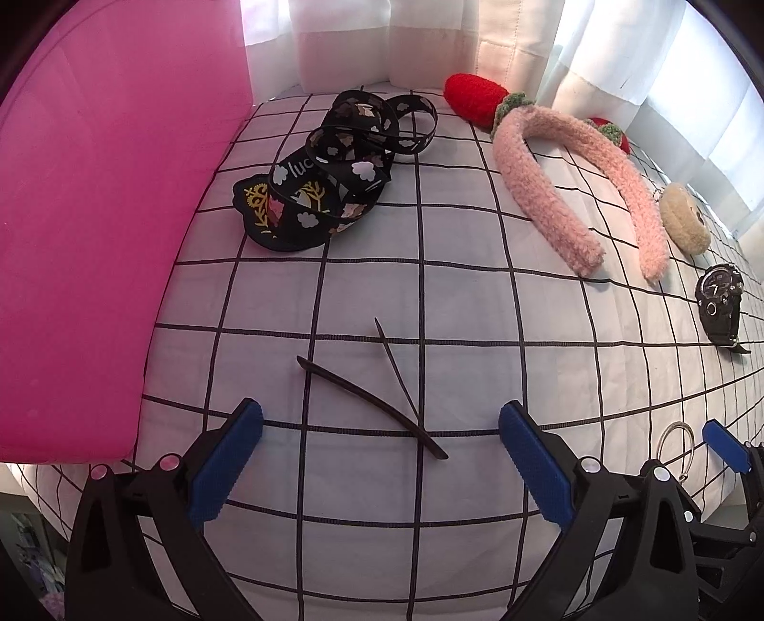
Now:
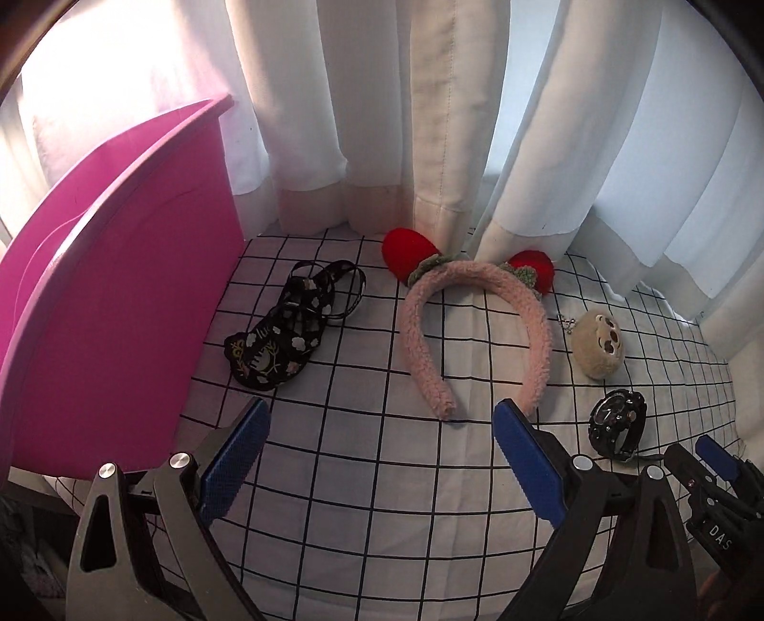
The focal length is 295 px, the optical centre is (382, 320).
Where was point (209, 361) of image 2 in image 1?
[207, 232]
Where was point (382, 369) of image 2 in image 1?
[490, 209]
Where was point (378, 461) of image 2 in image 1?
[523, 343]
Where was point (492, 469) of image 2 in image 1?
[644, 347]
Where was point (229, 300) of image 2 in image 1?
[236, 157]
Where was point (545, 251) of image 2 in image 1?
[613, 121]
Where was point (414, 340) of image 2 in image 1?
[531, 167]
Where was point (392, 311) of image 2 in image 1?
[478, 151]
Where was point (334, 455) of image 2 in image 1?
[450, 342]
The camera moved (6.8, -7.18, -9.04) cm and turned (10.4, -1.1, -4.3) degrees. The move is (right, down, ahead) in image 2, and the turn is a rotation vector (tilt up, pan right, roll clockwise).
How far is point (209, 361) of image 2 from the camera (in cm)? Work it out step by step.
Same point in image 1: (207, 232)
Lens distortion: too large to triangulate
Estimated depth ≈ 24.6 cm
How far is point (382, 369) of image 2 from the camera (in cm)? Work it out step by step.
Same point in image 1: (490, 209)
Lens distortion: too large to triangulate
Estimated depth ≈ 25.1 cm
